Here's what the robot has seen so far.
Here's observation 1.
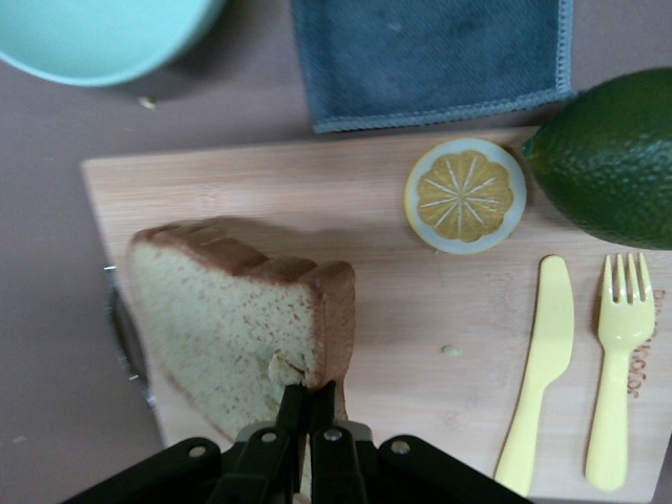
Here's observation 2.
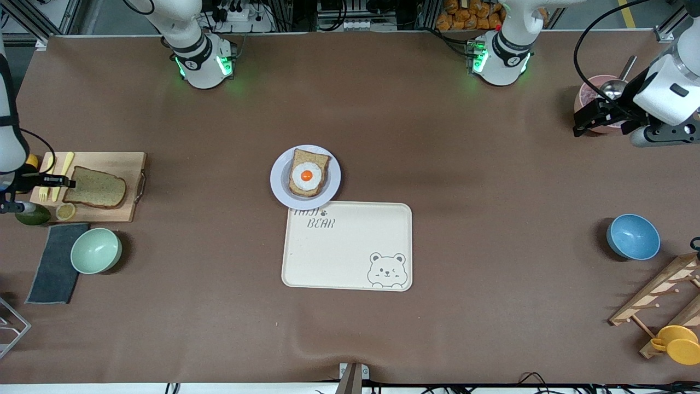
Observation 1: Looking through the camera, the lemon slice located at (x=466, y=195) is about 7.9 in away.
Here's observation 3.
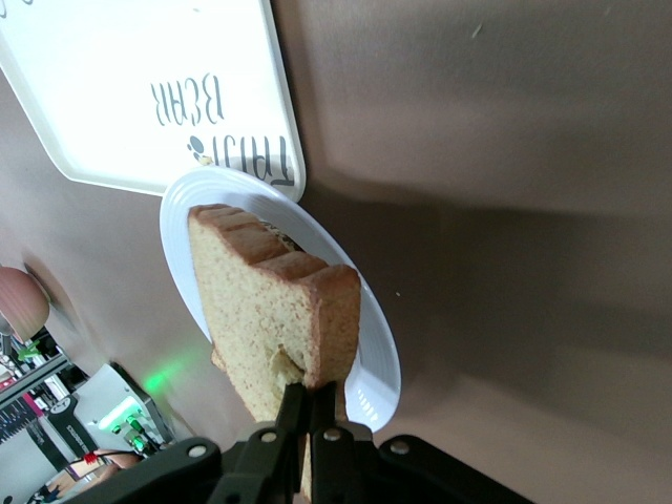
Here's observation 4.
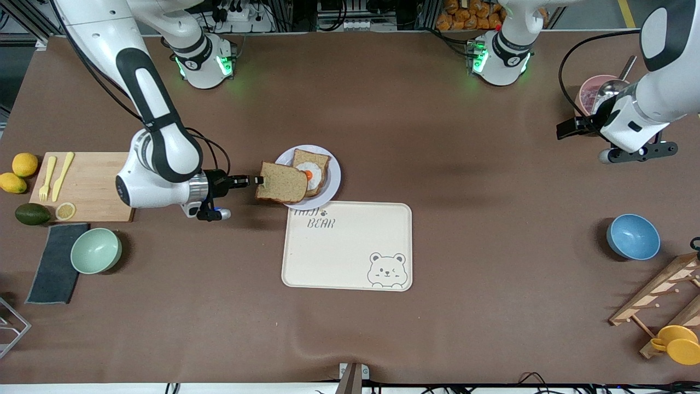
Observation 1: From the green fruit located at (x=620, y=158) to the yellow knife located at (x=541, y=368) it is 5.4 in.
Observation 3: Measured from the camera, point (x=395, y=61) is 6.8 in away.
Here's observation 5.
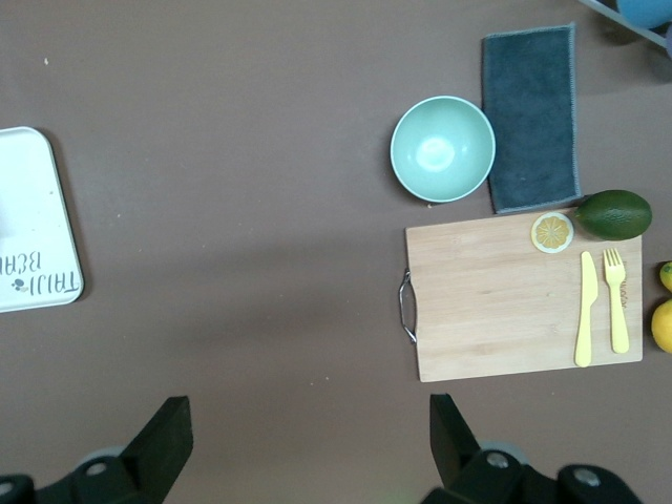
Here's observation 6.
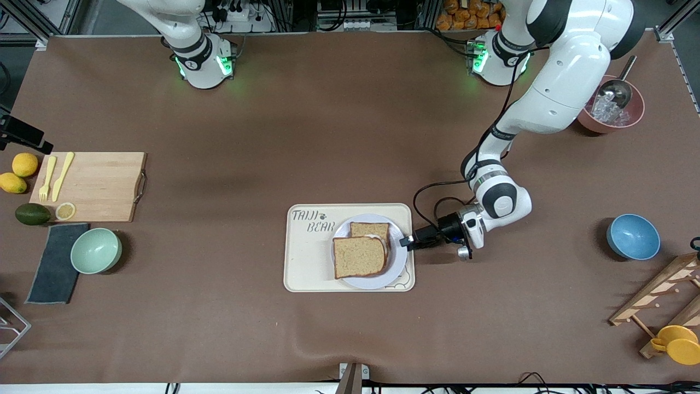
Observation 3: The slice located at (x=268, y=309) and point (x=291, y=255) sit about 0.9 in from each other.
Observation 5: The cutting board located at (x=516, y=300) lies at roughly 23.2 in from the camera.
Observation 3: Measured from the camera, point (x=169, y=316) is 20.2 in away.
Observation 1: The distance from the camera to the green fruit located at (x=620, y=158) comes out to 5.4 in.
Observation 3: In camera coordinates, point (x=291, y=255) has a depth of 6.2 in.
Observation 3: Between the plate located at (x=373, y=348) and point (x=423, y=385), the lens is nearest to the plate located at (x=373, y=348).
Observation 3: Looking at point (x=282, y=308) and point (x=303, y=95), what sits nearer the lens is point (x=282, y=308).
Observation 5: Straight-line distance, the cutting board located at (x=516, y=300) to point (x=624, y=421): 10.4 in.
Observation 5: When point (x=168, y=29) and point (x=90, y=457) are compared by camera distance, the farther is point (x=90, y=457).
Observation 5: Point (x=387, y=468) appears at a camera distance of 25.6 in.
